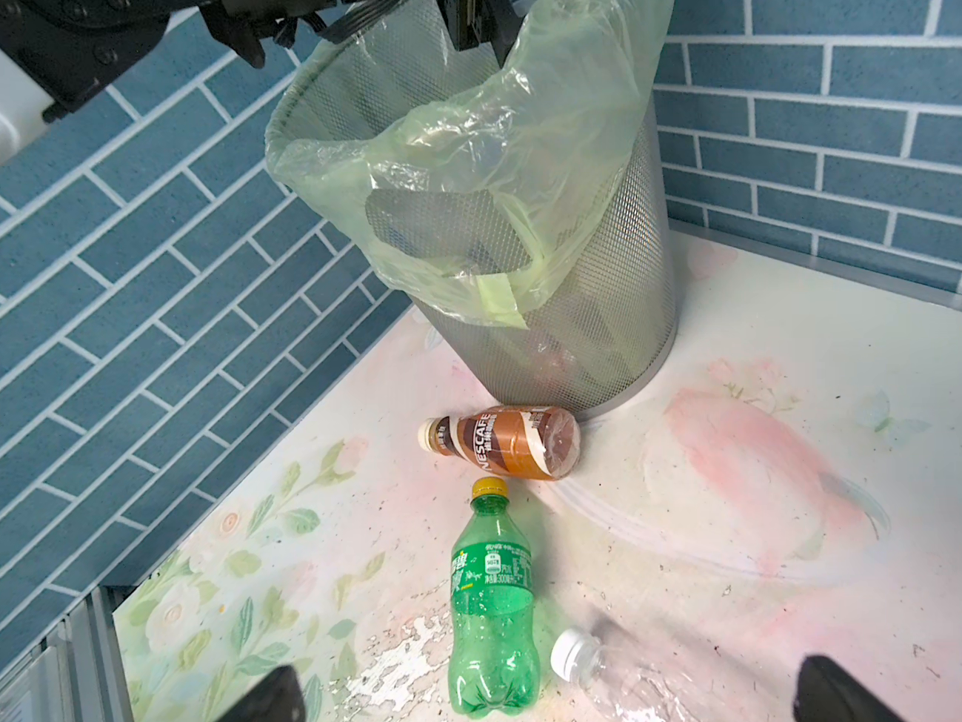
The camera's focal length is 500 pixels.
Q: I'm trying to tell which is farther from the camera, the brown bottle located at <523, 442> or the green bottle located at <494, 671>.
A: The brown bottle, it's more distant.
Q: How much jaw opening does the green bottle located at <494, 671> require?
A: Best guess: 5.8cm.
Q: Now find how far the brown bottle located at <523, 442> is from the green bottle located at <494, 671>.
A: Close to 15.5cm.
